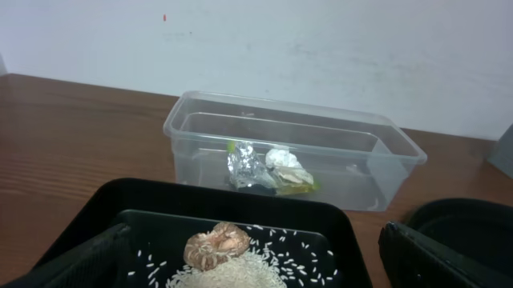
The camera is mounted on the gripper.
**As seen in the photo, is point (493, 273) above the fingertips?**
No.

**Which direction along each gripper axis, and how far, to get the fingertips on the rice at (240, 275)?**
Left 17 millimetres, down 146 millimetres and forward 94 millimetres.

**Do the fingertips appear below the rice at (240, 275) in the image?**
No.

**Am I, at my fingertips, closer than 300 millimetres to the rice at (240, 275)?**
Yes.

